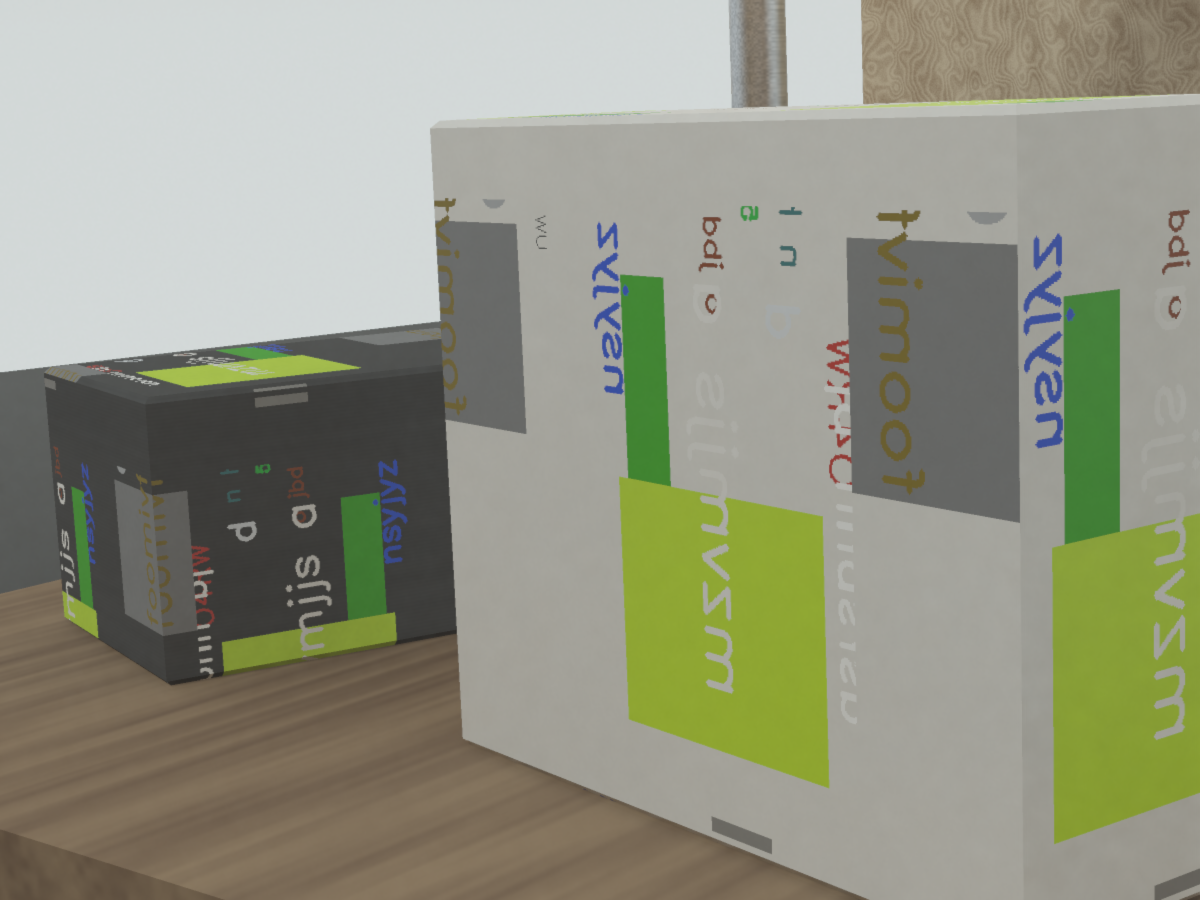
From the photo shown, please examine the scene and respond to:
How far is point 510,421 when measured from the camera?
227 mm

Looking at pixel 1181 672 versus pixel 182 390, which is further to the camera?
pixel 182 390

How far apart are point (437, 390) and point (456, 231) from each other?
0.195ft

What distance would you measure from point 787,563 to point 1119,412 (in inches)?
1.34

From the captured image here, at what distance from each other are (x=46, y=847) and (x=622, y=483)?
0.069 meters

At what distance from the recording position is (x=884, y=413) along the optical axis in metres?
0.180

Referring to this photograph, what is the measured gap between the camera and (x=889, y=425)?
0.180 metres

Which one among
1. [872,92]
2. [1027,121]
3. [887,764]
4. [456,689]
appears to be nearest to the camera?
[1027,121]

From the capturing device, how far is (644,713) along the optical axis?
0.702 feet

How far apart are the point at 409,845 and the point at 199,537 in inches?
2.94

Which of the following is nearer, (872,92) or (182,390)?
(182,390)

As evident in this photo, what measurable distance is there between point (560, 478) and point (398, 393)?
69 millimetres

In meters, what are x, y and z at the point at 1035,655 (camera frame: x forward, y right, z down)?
(0.172, 0.035, 0.017)

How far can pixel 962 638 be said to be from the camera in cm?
17.6

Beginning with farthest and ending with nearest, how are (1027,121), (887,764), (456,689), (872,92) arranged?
1. (872,92)
2. (456,689)
3. (887,764)
4. (1027,121)

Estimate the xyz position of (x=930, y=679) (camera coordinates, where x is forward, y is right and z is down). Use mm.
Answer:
(180, 28, 19)

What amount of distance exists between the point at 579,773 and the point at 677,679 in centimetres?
2.2

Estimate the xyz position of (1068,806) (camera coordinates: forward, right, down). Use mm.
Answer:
(177, 39, 30)

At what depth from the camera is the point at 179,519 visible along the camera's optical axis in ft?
0.888

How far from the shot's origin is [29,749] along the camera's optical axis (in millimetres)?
249

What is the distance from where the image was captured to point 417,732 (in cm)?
24.9

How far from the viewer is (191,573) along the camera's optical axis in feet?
0.894

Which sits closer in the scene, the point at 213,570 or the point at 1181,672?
the point at 1181,672
